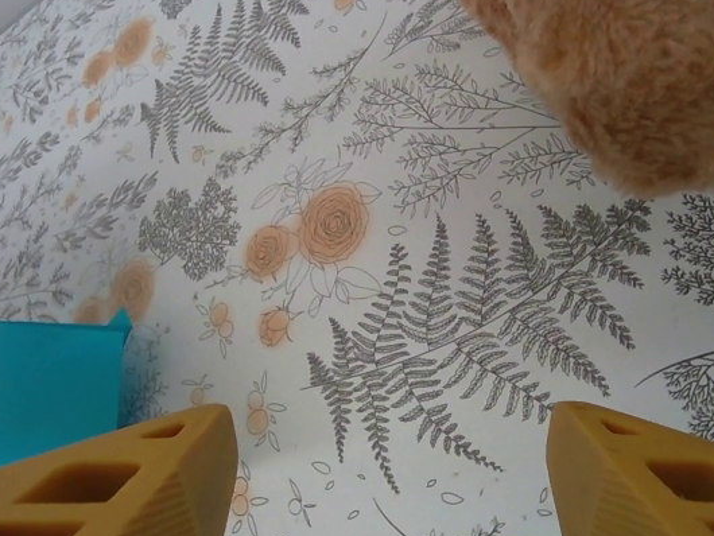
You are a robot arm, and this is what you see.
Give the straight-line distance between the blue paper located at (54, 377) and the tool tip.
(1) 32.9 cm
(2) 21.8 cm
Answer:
2
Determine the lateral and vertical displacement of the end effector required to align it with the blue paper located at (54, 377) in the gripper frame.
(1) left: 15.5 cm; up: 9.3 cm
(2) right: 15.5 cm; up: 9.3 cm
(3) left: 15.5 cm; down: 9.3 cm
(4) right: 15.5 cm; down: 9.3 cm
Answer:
3
